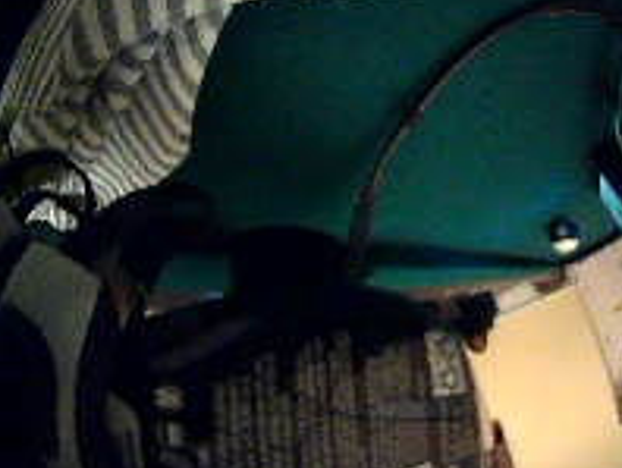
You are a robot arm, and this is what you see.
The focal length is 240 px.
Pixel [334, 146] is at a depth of 13.6 cm.
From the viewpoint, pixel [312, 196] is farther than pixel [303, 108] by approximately 5.7 cm.
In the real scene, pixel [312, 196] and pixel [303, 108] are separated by 6.8 cm, point to point.
